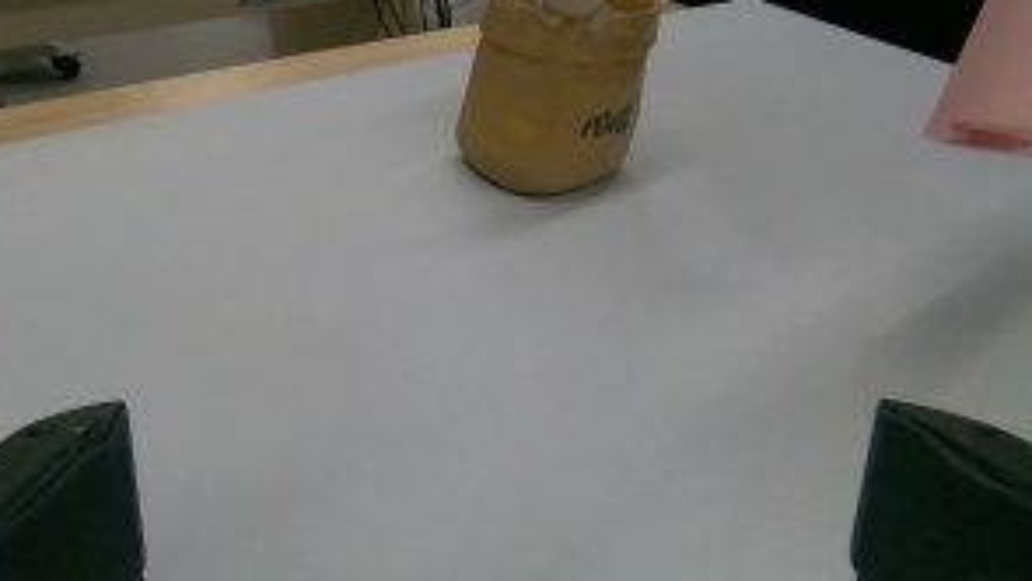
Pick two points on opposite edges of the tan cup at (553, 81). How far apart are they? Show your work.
Physical size ≈ 7.6 cm
Endpoints: (472, 62), (639, 101)
Apparent size = √((639 − 472)² + (101 − 62)²) = 171 px
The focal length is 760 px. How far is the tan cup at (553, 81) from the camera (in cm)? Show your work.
Distance from the camera = focal length × physical size ÷ apparent size = 760 × 7.6 ÷ 171 = 33.8 cm
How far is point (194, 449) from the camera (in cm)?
21.9
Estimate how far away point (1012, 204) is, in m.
0.37
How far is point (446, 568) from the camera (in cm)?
19.5
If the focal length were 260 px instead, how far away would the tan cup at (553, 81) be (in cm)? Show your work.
Distance from the camera = focal length × physical size ÷ apparent size = 260 × 7.6 ÷ 171 = 11.6 cm
